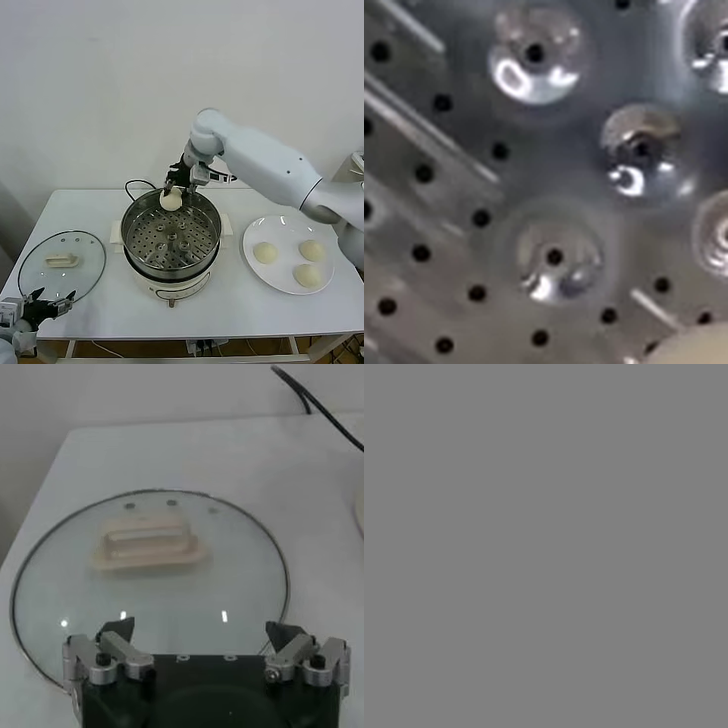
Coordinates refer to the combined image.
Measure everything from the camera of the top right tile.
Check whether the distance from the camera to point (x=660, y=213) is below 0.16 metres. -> No.
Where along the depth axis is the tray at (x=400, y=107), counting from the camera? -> 0.28 metres from the camera.
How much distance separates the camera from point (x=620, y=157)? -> Point (x=620, y=157) sits about 0.29 metres away.
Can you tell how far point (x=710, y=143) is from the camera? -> Depth: 0.30 metres.
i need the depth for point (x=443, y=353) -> Approximately 0.29 metres.
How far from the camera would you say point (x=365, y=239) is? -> About 0.28 metres.
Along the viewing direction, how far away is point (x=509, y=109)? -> It's about 0.28 metres away.
